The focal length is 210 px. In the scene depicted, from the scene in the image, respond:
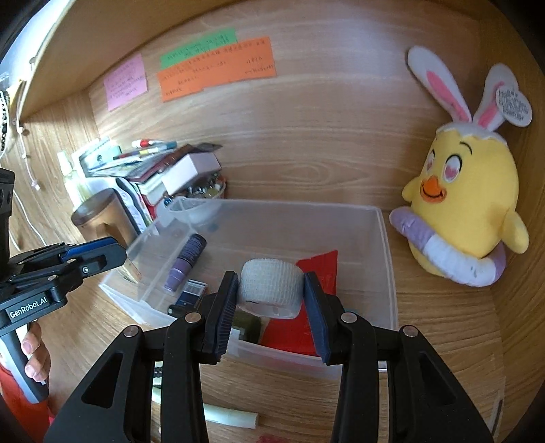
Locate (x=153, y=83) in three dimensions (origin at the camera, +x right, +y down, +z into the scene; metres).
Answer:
(-0.209, -0.256, 0.272)

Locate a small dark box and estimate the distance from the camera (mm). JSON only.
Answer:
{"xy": [192, 292], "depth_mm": 221}

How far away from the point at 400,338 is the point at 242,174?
329 millimetres

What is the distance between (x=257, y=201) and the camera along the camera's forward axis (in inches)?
9.28

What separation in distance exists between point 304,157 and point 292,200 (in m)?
0.08

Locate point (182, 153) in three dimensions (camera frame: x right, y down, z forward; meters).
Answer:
(-0.134, -0.112, 0.291)

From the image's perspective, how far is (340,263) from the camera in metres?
0.24

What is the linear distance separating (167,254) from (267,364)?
7.39 inches

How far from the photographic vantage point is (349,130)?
0.25 meters

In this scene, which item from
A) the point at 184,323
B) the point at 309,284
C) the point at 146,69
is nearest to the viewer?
the point at 184,323

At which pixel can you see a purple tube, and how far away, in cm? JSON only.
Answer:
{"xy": [186, 264], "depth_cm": 24.5}

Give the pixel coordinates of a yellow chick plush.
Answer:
[467, 204]

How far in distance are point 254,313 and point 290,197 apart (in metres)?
0.26

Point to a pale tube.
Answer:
(232, 416)

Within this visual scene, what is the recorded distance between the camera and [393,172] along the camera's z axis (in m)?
0.27

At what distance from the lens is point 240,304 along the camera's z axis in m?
0.11

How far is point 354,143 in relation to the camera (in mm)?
263

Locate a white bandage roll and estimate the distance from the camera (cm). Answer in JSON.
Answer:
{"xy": [271, 288], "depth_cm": 10.2}

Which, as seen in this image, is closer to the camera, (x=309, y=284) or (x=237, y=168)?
(x=309, y=284)

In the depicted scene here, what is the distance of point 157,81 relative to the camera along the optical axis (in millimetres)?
268

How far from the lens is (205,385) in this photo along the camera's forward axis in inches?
5.81

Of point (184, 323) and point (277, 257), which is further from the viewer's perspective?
point (277, 257)
